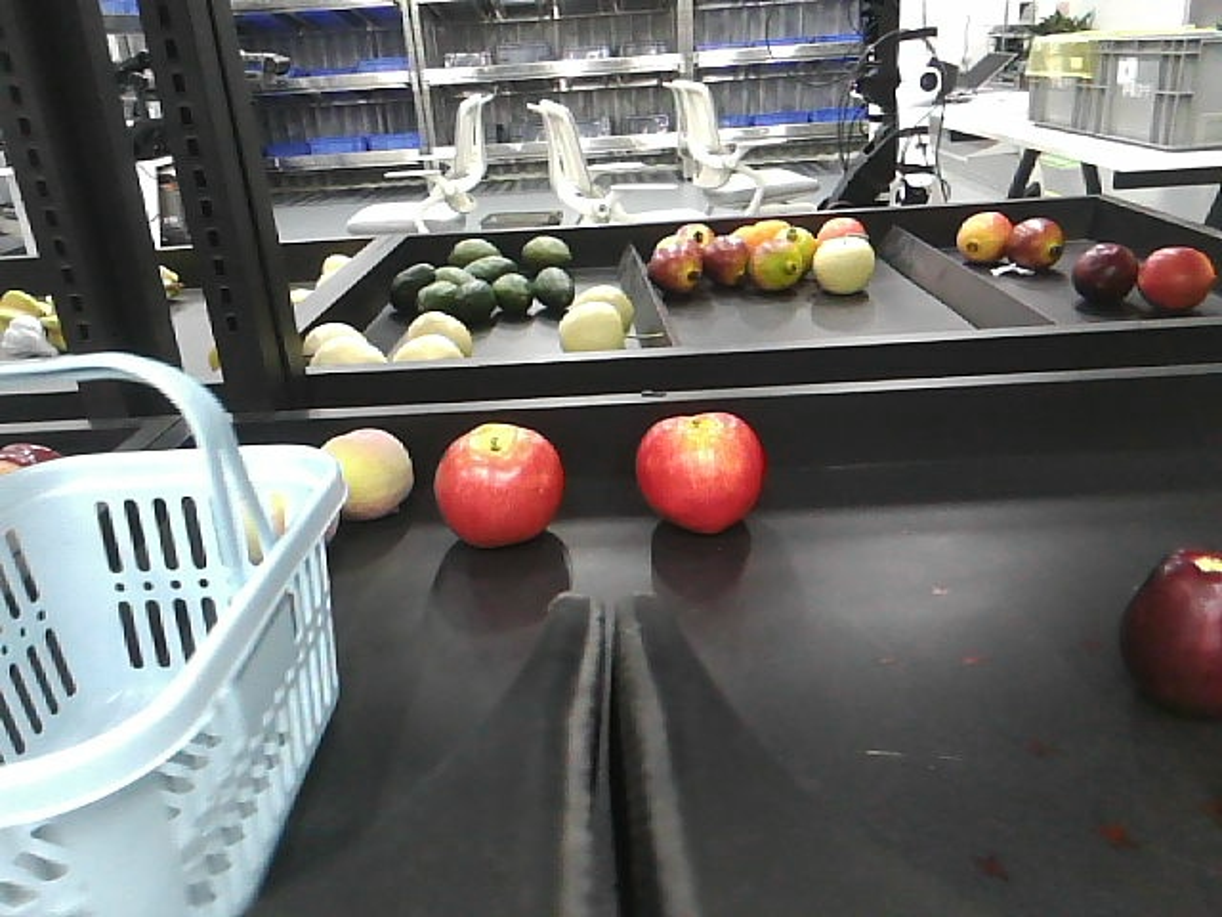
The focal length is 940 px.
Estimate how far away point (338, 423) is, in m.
0.819
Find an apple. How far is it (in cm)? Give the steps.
Pixel: (499, 486)
Endpoints: (436, 500), (562, 468)
Apparent size = √((562 - 436)² + (500 - 468)²) = 130 px
Physical size ≈ 9.7 cm
Depth = focal length · physical size / apparent size = 940 · 9.7 / 130 = 70.1 cm
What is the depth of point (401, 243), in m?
1.512
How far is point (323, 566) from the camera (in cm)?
50.9
